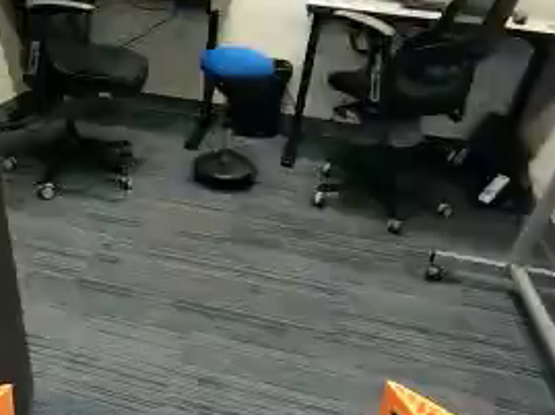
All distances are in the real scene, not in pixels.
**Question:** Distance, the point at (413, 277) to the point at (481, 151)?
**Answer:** 120cm

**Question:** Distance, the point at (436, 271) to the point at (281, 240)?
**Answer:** 60cm

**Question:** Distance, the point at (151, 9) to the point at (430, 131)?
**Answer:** 181cm

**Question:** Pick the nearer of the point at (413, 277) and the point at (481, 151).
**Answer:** the point at (413, 277)

